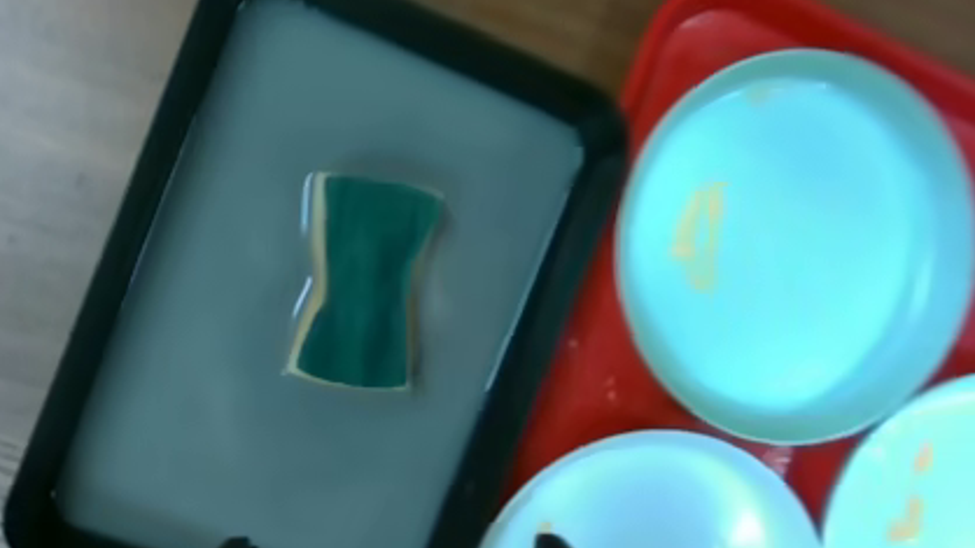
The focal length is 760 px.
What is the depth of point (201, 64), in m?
0.317
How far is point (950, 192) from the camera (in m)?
0.373
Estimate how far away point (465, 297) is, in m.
0.352
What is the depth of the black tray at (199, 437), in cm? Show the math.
Actual size ≈ 18.9 cm
Edge pixels: (109, 238), (532, 400)
Size in pixels = sqrt((532 - 109)^2 + (400 - 238)^2) = 453 px
Depth = focal length * actual size / size in pixels = 760 * 18.9 / 453 = 31.7 cm
